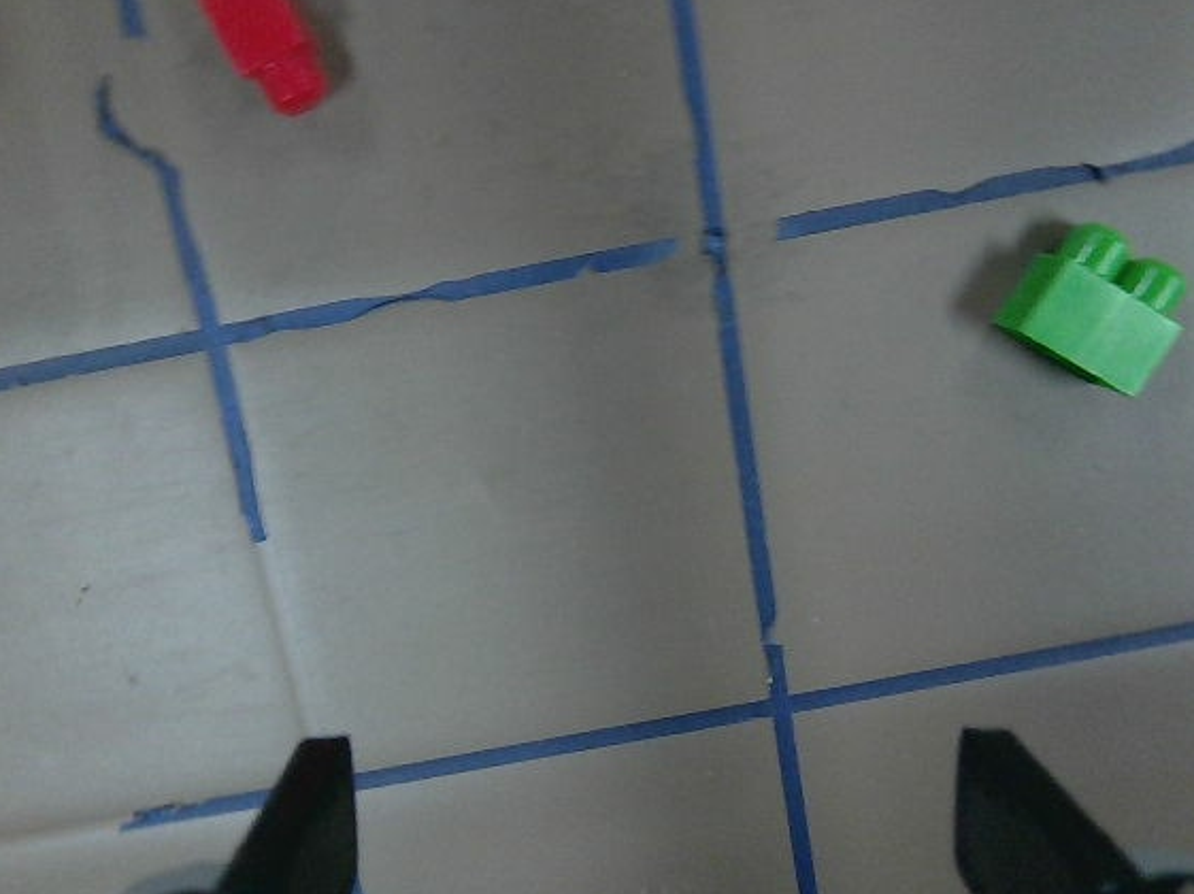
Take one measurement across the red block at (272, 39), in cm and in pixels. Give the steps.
Physical size ≈ 3.4 cm
Edge pixels: (232, 63), (304, 21)
Size in pixels = √((304 − 232)² + (63 − 21)²) = 83 px
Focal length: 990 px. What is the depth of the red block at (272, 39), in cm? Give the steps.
Distance from the camera = focal length × physical size / size in pixels = 990 × 3.4 / 83 = 40.6 cm
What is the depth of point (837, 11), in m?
0.43
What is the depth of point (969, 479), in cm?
48.1
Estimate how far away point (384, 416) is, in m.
0.47
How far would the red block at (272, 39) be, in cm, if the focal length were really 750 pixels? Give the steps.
Distance from the camera = focal length × physical size / size in pixels = 750 × 3.4 / 83 = 30.7 cm
